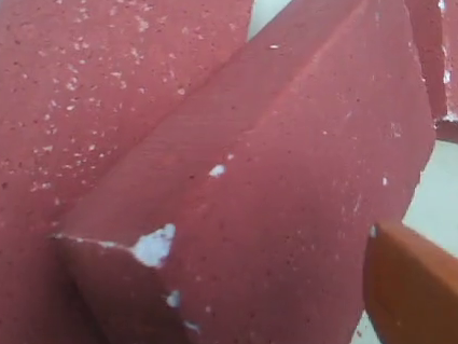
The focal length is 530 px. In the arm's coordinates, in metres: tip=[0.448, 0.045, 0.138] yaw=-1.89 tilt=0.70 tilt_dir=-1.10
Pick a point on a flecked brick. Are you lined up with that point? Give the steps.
Flecked brick: at (118, 12)
Going straight down, the gripper lands at: (67, 236)
Gap right in the picture ≈ 0.037 m
Gap up in the picture ≈ 0.095 m
Picture right, in the arm's axes = (cos(yaw), sin(yaw)) = (cos(-1.89), sin(-1.89)) = (-0.314, -0.949)
Picture up, in the arm's axes = (-sin(yaw), cos(yaw)) = (0.949, -0.314)
Move = gap right × picture right + gap up × picture up = 0.037 × (-0.314, -0.949) + 0.095 × (0.949, -0.314) = (0.079, -0.065) m
New position = tip + move = (0.448, 0.045) + (0.079, -0.065) = (0.527, -0.020) m
Distance to move = √(0.079² + (-0.065)²) = 0.102 m
Lined up (within 0.02 m)? 0.102 ≥ 0.02, so no
